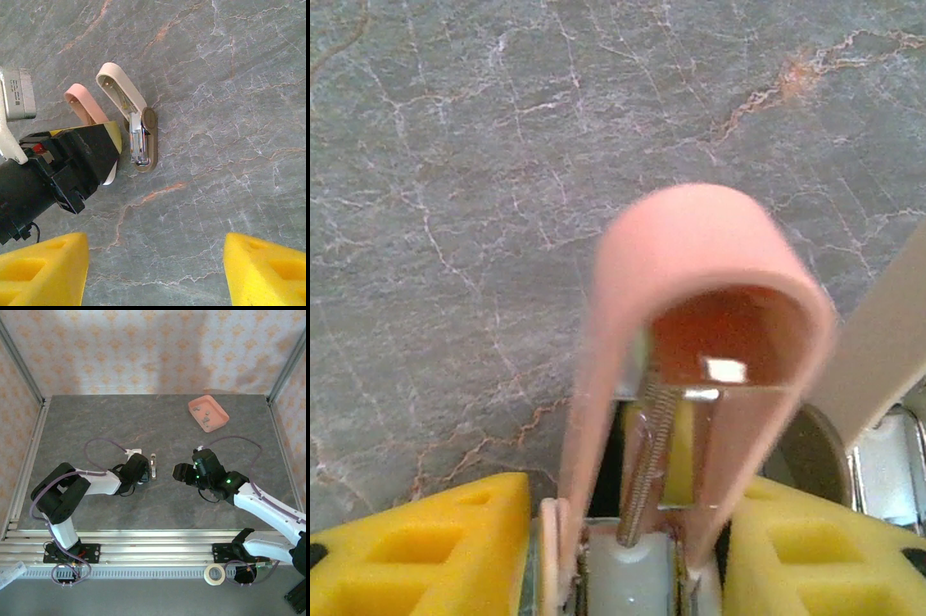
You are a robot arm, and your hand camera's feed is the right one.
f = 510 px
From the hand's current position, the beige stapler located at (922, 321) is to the right.
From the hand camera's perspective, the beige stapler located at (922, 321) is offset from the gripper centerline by 41 mm up.
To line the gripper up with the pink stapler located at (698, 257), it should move 7 mm right and 58 mm up.
